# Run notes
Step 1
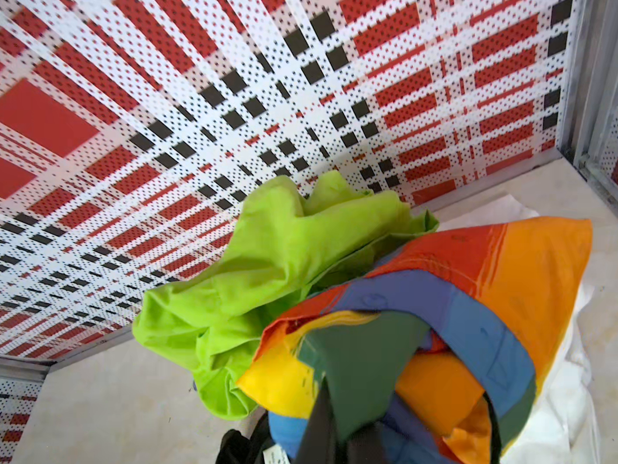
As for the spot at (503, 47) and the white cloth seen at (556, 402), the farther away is the spot at (503, 47).
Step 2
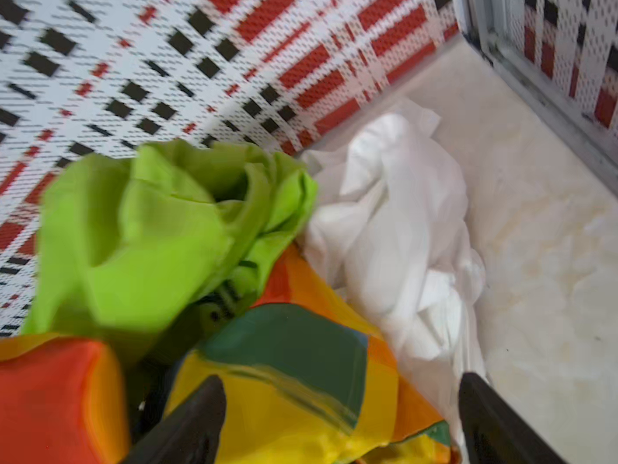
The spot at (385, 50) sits 0.345 m from the camera.
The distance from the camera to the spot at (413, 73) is 0.354 m.
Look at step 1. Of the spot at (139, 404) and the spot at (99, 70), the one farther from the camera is the spot at (139, 404).
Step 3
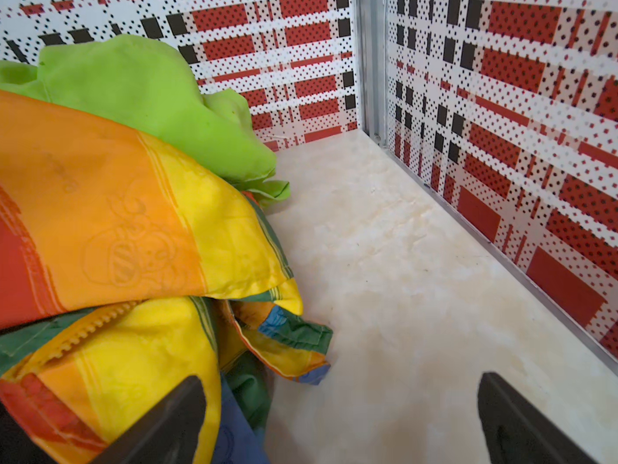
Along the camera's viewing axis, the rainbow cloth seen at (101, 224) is 0.148 m out.
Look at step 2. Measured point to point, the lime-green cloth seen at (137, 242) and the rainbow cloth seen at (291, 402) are 0.112 m apart.
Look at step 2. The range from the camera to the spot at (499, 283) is 0.217 m.
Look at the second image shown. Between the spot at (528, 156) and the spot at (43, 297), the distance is 0.371 m.
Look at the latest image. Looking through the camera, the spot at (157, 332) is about 0.161 m away.
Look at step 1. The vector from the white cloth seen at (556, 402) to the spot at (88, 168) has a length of 0.556 m.
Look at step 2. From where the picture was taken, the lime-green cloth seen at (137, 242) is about 0.169 m away.
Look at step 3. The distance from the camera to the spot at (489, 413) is 0.083 m.
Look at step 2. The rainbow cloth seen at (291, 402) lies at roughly 0.145 m from the camera.
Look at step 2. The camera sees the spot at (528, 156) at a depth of 0.232 m.
